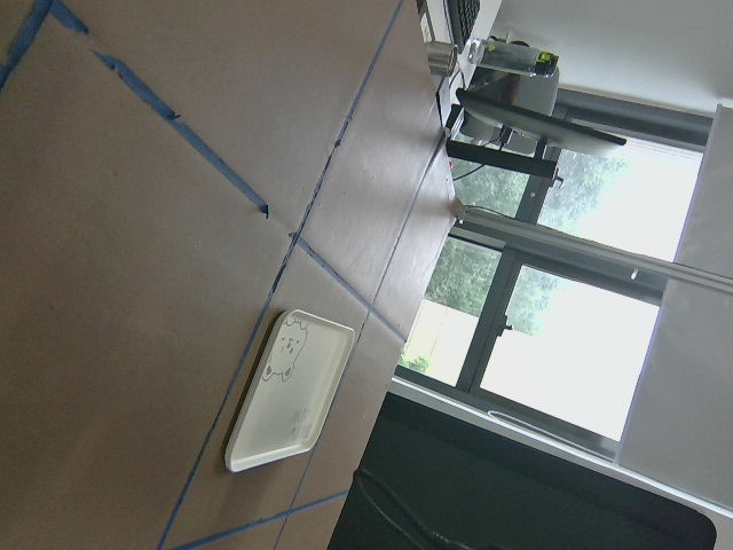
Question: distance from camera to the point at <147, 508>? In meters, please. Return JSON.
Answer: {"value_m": 0.553}

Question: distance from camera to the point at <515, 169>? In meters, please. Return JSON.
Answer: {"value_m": 1.228}

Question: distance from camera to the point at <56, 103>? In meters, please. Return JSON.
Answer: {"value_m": 0.328}

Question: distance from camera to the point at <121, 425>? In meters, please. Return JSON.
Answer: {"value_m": 0.478}

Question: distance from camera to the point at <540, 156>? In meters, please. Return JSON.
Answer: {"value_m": 1.197}

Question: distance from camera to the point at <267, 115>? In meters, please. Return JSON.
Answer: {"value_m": 0.535}

